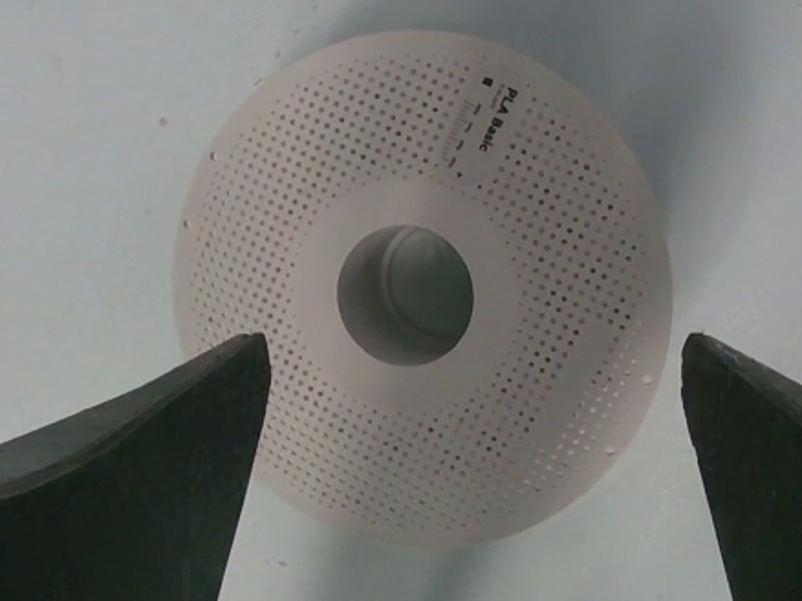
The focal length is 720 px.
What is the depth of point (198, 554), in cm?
11.3
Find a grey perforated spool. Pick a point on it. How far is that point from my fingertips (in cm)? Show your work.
Where the fingertips would meet: pixel (472, 348), depth: about 14.9 cm
Grey perforated spool: pixel (440, 132), depth: about 26.5 cm
Forward = object depth - fingertip depth = 26.5 - 14.9 = 11.6 cm
Right of the fingertips: about -1.3 cm
Down from the fingertips: about -6.6 cm
Distance = sqrt(forward^2 + right^2 + down^2) = sqrt(11.6^2 + (-1.3)^2 + (-6.6)^2) = 13.4 cm
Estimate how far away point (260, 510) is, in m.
0.369
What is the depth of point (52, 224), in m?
0.381
